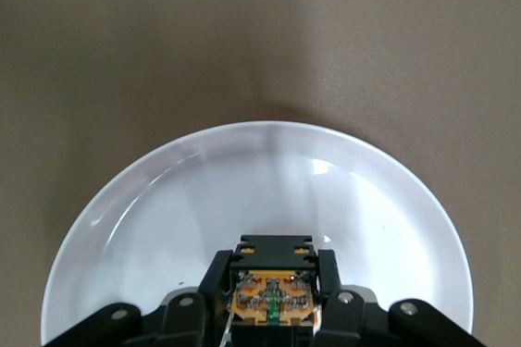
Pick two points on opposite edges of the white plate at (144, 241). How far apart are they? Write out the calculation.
True size ≈ 16.0 cm
Edge pixels: (67, 234), (451, 223)
Apparent size = sqrt((451 - 67)^2 + (234 - 223)^2) = 384 px
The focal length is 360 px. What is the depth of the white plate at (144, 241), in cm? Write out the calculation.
Depth = focal length * true size / apparent size = 360 * 16.0 / 384 = 15.0 cm
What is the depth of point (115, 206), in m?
0.148
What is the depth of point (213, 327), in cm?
12.2
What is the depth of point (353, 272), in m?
0.168
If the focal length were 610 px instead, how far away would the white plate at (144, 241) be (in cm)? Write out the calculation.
Depth = focal length * true size / apparent size = 610 * 16.0 / 384 = 25.4 cm
